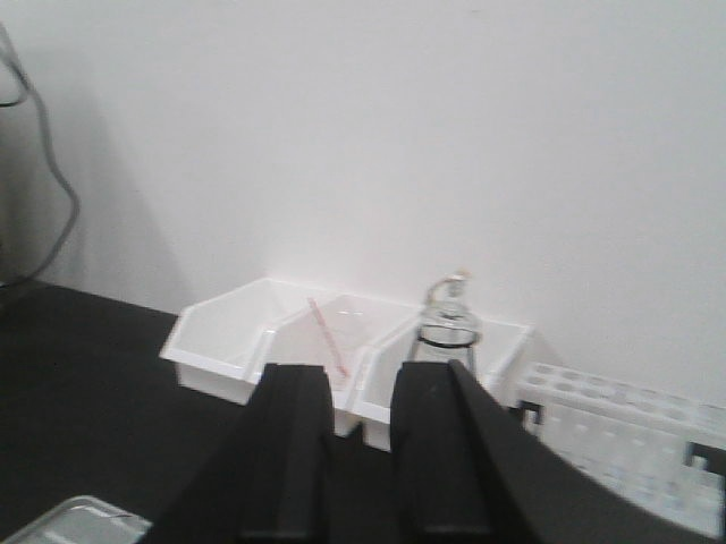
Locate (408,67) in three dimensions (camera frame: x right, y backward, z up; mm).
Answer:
(61, -799, 266)

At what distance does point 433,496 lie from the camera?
0.080 m

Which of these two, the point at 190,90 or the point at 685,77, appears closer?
the point at 685,77

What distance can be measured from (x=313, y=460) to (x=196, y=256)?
40.87 inches

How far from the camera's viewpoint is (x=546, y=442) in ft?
2.165

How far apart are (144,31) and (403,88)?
0.529 m

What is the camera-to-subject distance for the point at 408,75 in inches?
31.53

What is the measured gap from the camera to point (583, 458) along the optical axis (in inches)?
25.18

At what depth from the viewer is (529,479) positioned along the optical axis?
0.075m

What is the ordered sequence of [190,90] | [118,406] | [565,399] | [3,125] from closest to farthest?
[565,399], [118,406], [190,90], [3,125]

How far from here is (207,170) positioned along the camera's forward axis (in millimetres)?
1019

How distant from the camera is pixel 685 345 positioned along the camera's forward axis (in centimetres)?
70.2

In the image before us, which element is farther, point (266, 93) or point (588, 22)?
point (266, 93)

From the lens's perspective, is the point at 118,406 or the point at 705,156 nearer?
the point at 705,156

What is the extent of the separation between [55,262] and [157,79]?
0.538m

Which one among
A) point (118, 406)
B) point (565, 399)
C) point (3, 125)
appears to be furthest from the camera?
point (3, 125)

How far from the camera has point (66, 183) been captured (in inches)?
47.62

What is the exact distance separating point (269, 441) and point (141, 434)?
0.726 metres

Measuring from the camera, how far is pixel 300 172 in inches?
36.37

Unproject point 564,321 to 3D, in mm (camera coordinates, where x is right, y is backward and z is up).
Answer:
(269, -768, -90)

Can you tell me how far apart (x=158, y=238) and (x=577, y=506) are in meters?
1.135

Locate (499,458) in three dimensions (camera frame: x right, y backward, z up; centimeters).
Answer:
(1.9, -8.0, -2.9)

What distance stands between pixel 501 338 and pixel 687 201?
0.284 metres
